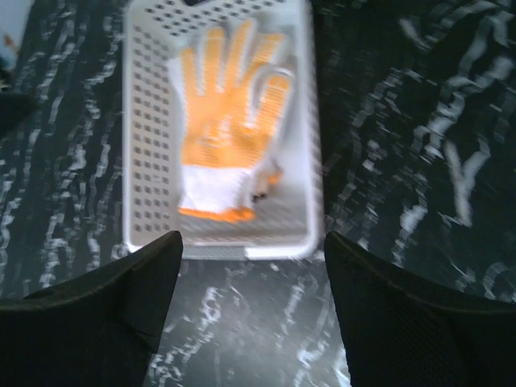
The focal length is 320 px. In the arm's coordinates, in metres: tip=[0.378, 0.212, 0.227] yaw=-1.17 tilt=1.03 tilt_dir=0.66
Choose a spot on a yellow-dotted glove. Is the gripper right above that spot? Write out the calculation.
Yellow-dotted glove: at (235, 88)
Going straight down, the gripper lands at: (315, 236)
Error right in the picture ≈ -0.091 m
Error up in the picture ≈ 0.160 m
Picture right, in the arm's axes = (cos(yaw), sin(yaw)) = (cos(-1.17), sin(-1.17)) = (0.390, -0.921)
Picture up, in the arm's axes = (-sin(yaw), cos(yaw)) = (0.921, 0.390)
Move = error right · picture right + error up · picture up = -0.091 · (0.390, -0.921) + 0.160 · (0.921, 0.390) = (0.112, 0.146) m
Goal = tip + move = (0.378, 0.212) + (0.112, 0.146) = (0.490, 0.358) m
Length of the move = √(0.112² + 0.146²) = 0.184 m
Lined up (within 0.02 m)? 0.184 ≥ 0.02, so no
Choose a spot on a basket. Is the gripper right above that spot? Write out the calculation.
Basket: at (285, 230)
Going straight down, the gripper lands at: (315, 236)
Error right in the picture ≈ -0.052 m
Error up in the picture ≈ 0.007 m
Picture right, in the arm's axes = (cos(yaw), sin(yaw)) = (cos(-1.17), sin(-1.17)) = (0.390, -0.921)
Picture up, in the arm's axes = (-sin(yaw), cos(yaw)) = (0.921, 0.390)
Move = error right · picture right + error up · picture up = -0.052 · (0.390, -0.921) + 0.007 · (0.921, 0.390) = (-0.014, 0.051) m
Goal = tip + move = (0.378, 0.212) + (-0.014, 0.051) = (0.364, 0.263) m
Length of the move = √((-0.014)² + 0.051²) = 0.053 m
Lined up (within 0.02 m)? 0.053 ≥ 0.02, so no
